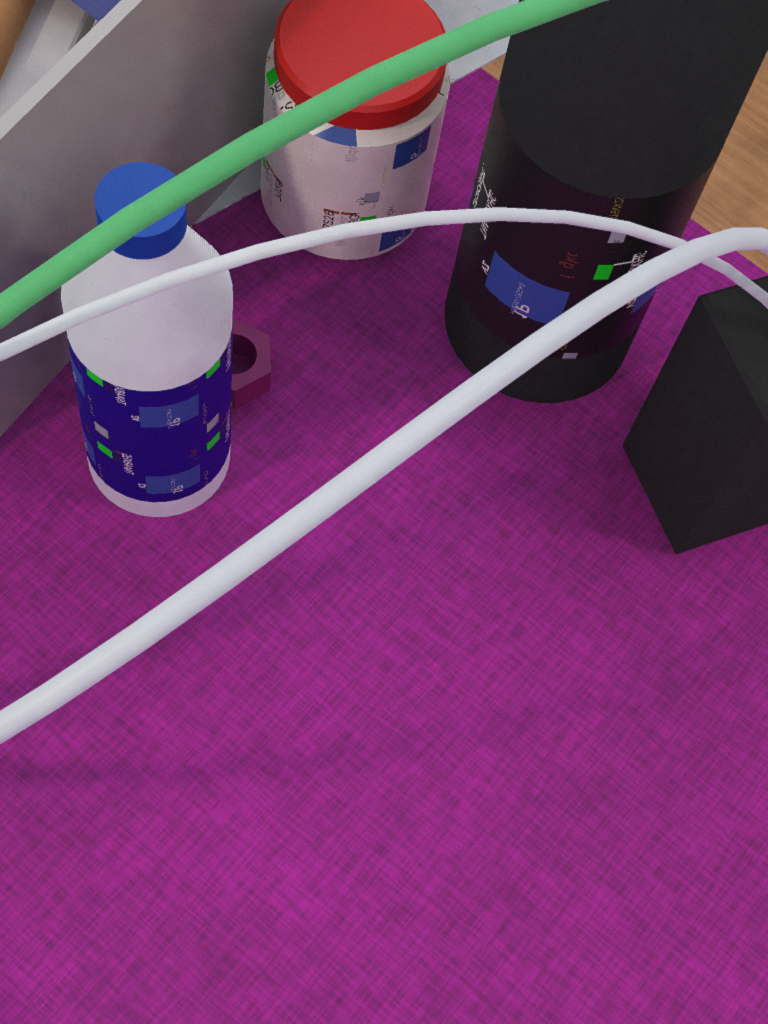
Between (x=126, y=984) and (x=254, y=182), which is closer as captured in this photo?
(x=126, y=984)

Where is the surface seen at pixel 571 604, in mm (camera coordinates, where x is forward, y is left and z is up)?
(671, -80, -40)

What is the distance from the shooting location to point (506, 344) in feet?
2.220

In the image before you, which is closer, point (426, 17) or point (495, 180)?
point (495, 180)

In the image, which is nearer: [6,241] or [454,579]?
[6,241]

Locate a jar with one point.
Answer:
[365,140]

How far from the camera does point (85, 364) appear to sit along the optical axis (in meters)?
0.570

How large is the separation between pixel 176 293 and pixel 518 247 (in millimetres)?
150

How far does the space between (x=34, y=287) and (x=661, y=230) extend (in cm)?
30.7

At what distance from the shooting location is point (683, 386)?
0.627 meters

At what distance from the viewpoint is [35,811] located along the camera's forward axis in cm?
61.2

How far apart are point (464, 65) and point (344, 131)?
16.5 centimetres

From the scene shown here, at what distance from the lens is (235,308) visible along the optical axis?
71.7 cm

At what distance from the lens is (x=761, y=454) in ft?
1.984

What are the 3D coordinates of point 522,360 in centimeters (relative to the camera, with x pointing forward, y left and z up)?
(39.8, -3.5, 3.8)

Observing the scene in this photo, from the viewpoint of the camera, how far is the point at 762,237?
19.02 inches

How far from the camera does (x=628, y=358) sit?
0.726 meters

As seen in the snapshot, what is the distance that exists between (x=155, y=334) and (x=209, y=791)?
7.44 inches
